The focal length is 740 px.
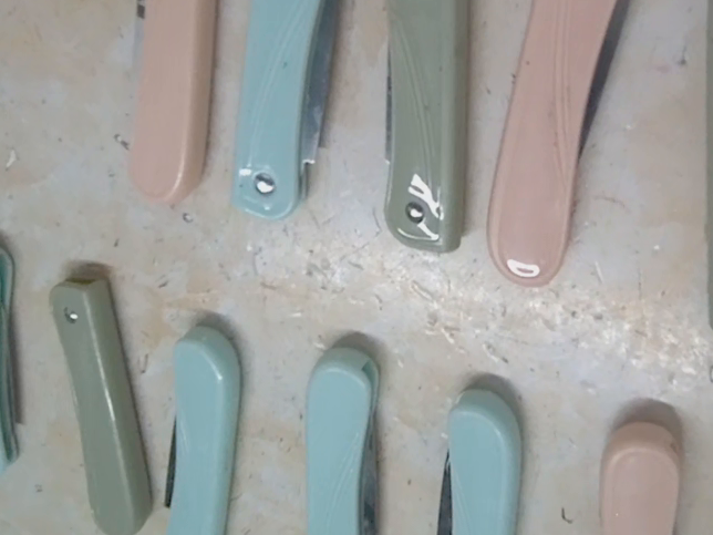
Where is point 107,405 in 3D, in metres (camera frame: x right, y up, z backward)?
(-0.084, -0.043, -0.292)

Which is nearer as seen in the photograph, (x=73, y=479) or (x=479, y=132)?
(x=479, y=132)

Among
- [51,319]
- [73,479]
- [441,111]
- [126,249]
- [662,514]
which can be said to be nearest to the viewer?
[441,111]

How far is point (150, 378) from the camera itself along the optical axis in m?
0.293

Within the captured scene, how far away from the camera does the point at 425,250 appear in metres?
0.222

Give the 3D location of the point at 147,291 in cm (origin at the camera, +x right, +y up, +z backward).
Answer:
(-6.8, -0.6, -27.6)

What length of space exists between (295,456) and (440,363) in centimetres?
7.0

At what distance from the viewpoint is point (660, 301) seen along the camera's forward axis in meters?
0.196

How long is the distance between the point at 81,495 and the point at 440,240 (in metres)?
0.200

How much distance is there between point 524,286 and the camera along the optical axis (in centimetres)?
21.3

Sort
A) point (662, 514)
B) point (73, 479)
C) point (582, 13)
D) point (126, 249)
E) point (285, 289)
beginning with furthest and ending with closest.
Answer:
point (73, 479), point (126, 249), point (285, 289), point (662, 514), point (582, 13)

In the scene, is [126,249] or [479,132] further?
[126,249]

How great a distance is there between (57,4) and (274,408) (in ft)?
0.460

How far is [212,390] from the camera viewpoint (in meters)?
0.267

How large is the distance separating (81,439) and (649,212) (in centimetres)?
22.1

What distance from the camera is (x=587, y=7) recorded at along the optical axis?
167 mm

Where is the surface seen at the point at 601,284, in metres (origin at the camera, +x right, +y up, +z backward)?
(0.069, -0.005, -0.201)

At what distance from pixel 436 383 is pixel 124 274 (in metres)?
0.115

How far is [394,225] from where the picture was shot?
8.42 inches

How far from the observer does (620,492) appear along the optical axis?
0.711 feet

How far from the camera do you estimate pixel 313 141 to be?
8.55 inches

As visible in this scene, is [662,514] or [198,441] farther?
[198,441]

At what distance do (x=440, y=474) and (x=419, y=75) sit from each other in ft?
0.411
